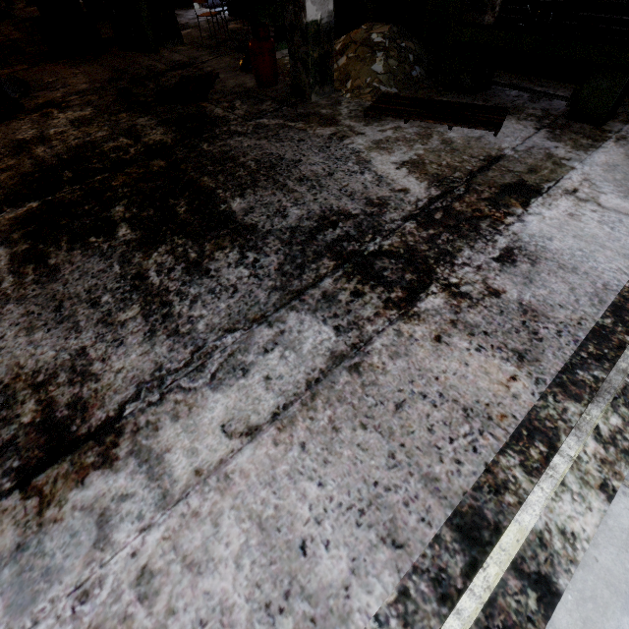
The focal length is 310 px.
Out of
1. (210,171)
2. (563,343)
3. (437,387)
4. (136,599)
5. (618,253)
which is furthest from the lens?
(210,171)

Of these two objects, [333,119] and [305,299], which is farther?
[333,119]

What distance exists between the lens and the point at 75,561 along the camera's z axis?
5.61 feet

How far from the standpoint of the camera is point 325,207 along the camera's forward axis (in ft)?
11.7

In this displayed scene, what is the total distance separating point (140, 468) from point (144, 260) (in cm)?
204

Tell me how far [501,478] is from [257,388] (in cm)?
161

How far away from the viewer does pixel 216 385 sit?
7.54 feet

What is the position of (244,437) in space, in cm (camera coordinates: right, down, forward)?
(-46, 81, 206)

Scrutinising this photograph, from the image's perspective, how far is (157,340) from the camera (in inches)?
102

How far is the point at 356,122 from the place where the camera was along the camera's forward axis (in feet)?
16.1

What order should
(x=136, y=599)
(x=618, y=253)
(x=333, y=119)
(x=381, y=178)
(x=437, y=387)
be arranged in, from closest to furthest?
(x=136, y=599) → (x=437, y=387) → (x=618, y=253) → (x=381, y=178) → (x=333, y=119)

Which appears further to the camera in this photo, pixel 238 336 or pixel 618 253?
pixel 618 253

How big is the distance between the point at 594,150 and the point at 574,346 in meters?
3.25

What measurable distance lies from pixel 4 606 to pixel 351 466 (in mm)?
1927

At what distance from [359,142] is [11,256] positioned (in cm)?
444

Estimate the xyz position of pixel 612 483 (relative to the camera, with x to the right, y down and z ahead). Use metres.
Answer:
(1.76, 0.99, 1.85)

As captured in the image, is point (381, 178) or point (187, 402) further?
point (381, 178)

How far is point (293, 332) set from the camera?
2.54 metres

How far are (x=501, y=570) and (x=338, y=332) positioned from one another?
65.1 inches

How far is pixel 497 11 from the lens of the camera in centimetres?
449

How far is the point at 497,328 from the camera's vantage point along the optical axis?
96.4 inches

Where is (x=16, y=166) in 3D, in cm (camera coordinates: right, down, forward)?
(-445, -221, 470)

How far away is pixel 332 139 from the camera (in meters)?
4.61
